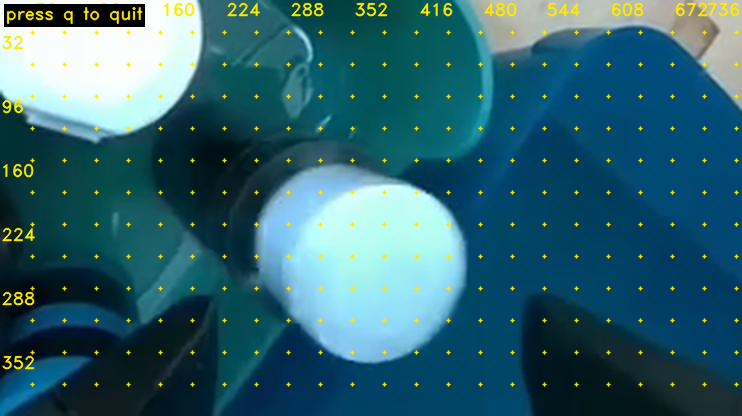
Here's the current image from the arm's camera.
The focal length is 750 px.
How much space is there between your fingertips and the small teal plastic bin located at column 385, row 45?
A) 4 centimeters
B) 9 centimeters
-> B) 9 centimeters
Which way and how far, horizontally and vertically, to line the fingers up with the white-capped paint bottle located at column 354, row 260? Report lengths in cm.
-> left 0 centimeters, up 1 centimeter
